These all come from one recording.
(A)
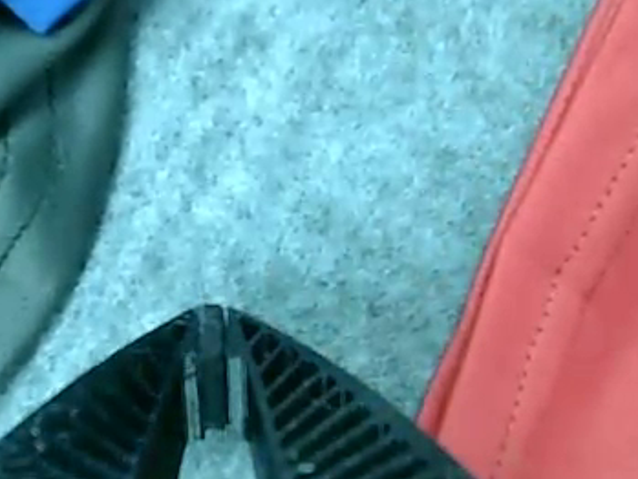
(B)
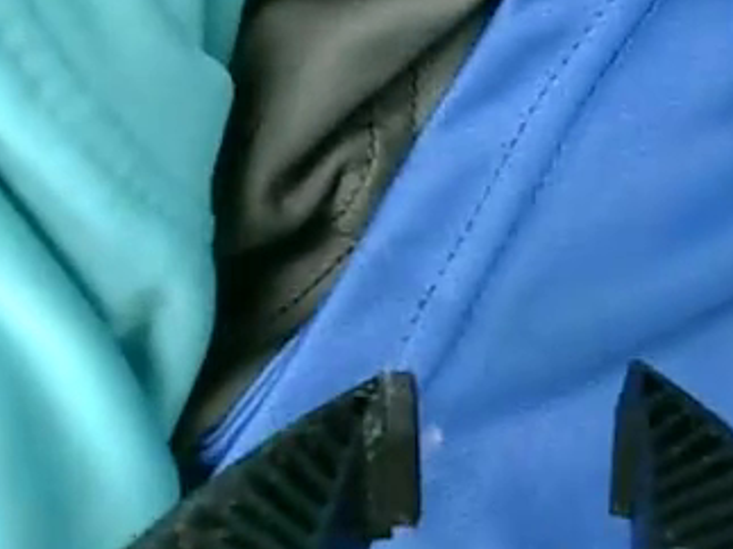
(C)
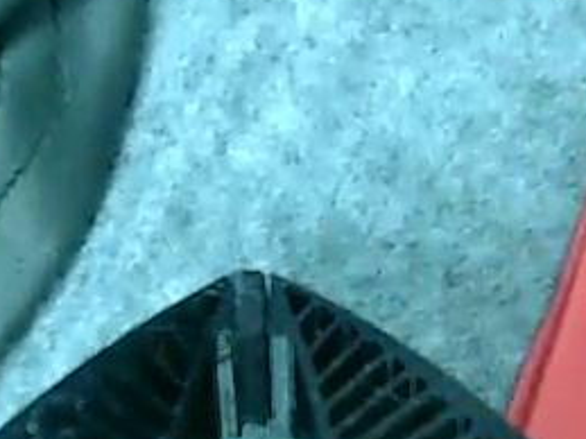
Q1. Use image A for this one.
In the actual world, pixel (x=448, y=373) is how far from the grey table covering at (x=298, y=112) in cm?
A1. 5.0

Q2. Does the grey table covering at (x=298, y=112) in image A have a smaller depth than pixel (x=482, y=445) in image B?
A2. yes

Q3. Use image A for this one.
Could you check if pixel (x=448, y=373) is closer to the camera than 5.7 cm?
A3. no

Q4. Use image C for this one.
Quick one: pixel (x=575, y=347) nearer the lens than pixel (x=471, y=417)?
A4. no

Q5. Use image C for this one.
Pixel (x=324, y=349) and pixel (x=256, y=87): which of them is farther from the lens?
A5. pixel (x=256, y=87)

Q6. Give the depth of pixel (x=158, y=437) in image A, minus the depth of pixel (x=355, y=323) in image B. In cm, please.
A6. -4.5

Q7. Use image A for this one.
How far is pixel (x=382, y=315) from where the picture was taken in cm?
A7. 14.5

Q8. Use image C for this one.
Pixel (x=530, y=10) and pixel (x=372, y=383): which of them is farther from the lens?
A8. pixel (x=530, y=10)

